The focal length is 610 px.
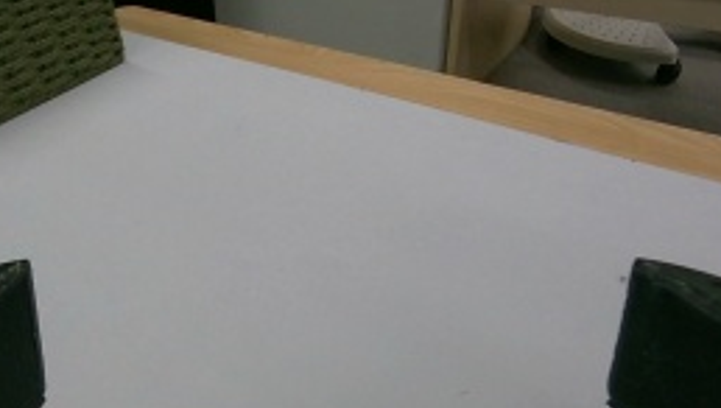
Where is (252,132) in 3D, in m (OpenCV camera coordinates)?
(-0.080, -0.052, 0.445)

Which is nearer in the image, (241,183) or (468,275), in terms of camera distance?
(468,275)

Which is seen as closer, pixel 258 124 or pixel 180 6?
pixel 258 124

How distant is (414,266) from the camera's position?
1.092ft

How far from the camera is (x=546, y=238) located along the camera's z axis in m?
0.352

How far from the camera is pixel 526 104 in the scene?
1.665 ft

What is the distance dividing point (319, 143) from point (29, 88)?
251mm

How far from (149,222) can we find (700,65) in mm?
1898

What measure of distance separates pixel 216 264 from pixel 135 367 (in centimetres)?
7.8

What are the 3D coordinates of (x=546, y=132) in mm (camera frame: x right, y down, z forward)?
(133, -51, 473)

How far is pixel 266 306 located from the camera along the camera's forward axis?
1.009 feet

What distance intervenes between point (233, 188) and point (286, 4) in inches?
55.80

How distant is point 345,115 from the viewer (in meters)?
0.464

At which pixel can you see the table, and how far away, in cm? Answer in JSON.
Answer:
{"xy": [350, 272], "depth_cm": 32.8}

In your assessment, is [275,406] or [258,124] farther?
[258,124]

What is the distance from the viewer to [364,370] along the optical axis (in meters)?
0.276

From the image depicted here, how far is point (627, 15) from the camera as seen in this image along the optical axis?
1.403m

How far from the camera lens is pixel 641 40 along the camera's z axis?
1.773 metres
